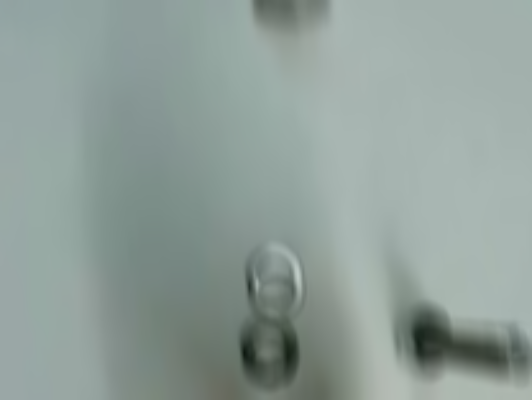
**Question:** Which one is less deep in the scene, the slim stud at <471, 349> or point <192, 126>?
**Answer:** The slim stud at <471, 349>.

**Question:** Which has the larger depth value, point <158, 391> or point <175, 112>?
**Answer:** Point <175, 112>.

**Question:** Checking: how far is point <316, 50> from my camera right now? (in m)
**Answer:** About 0.158 m.

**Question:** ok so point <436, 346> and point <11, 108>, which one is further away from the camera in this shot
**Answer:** Point <11, 108>.

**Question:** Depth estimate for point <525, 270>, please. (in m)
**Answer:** About 0.126 m.

